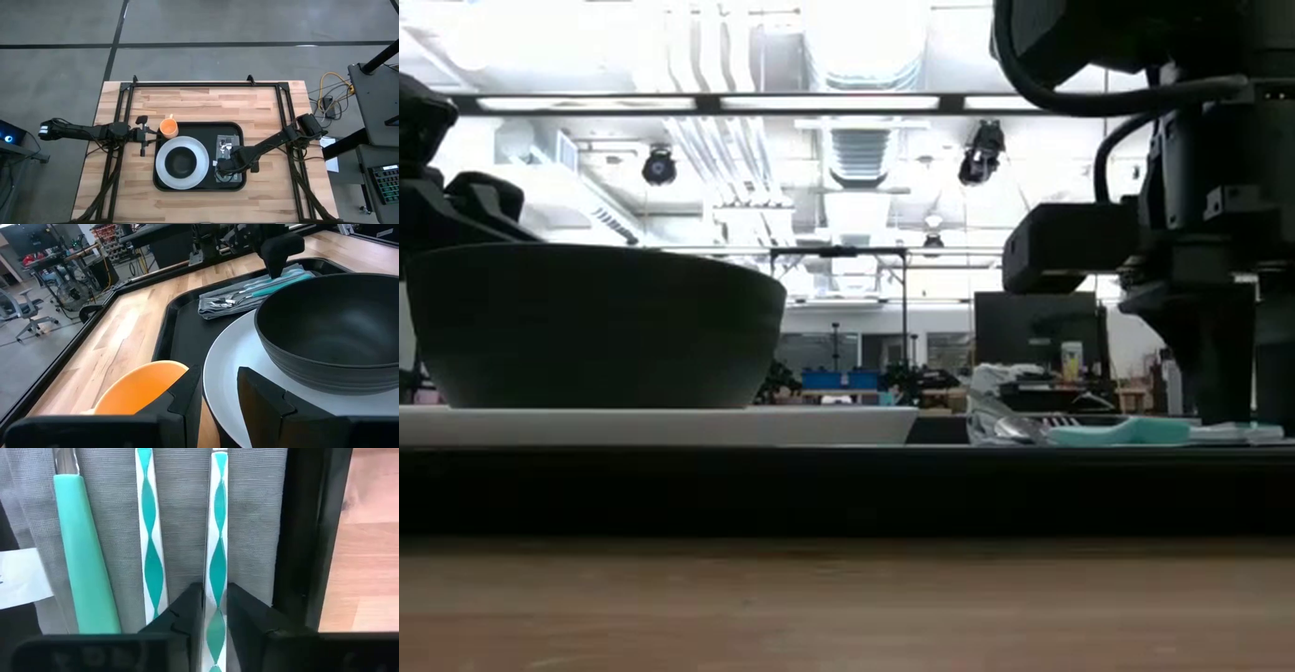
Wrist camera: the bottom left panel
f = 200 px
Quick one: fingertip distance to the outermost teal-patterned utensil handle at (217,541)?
about 0.030m
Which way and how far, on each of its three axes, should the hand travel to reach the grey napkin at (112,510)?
0.051m left / 0.044m up / 0.003m forward
